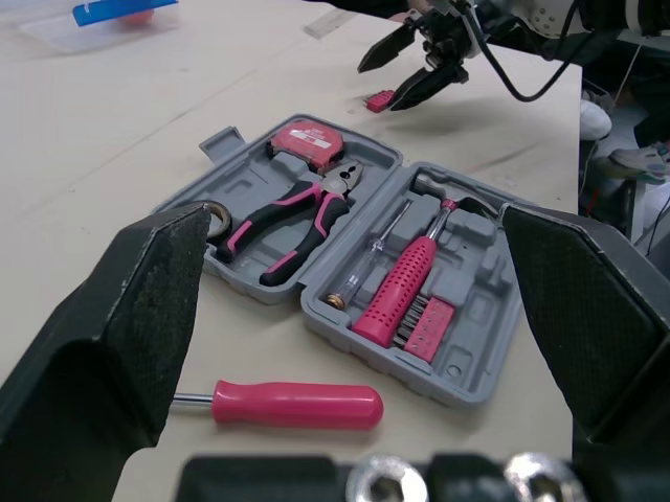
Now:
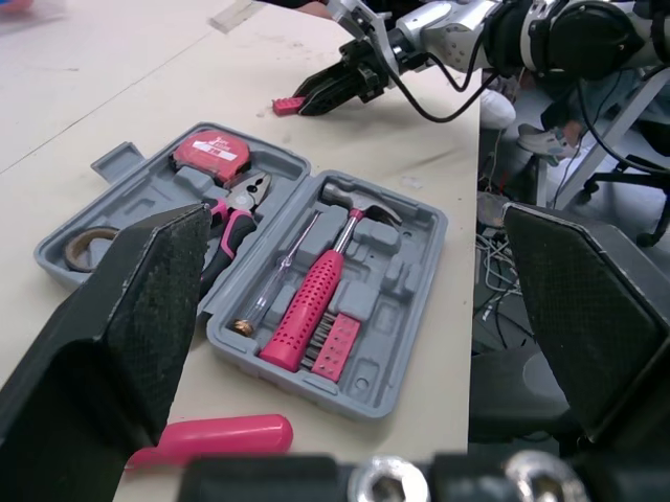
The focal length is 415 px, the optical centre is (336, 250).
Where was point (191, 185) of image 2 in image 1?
[286, 169]
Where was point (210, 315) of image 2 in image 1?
[304, 286]
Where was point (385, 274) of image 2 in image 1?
[480, 264]
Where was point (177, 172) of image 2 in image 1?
[273, 157]
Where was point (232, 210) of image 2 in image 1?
[326, 193]
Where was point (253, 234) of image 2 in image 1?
[346, 216]
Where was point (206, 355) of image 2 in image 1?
[296, 325]
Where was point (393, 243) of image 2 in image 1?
[488, 234]
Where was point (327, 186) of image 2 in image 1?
[419, 177]
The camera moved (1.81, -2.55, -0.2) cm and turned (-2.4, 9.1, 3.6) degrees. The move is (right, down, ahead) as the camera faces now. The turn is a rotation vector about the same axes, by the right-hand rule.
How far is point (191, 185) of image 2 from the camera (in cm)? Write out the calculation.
In image 1: (286, 169)
Lens distortion: small
Without the rotation = (286, 169) rotated by (2.4, -9.1, -3.6) degrees = (211, 153)
Shift in y = 153 - 185 = -32 px
Pixels from centre = 153 - 250 = -97 px
Depth = (focal length * move down - pixels from centre * move ahead) / shift = (415 * (-2.55) - (-97) * (-0.2)) / (-32) = (-1058.25 - 19.4) / (-32) = -1077.65 / (-32) = 33.7 cm
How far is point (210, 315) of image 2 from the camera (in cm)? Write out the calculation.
In image 1: (304, 286)
Lens distortion: small
Without the rotation = (304, 286) rotated by (2.4, -9.1, -3.6) degrees = (238, 273)
Shift in y = 273 - 315 = -42 px
Pixels from centre = 273 - 250 = 23 px
Depth = (focal length * move down - pixels from centre * move ahead) / shift = (415 * (-2.55) - 23 * (-0.2)) / (-42) = (-1058.25 - (-4.6)) / (-42) = -1053.65 / (-42) = 25.1 cm
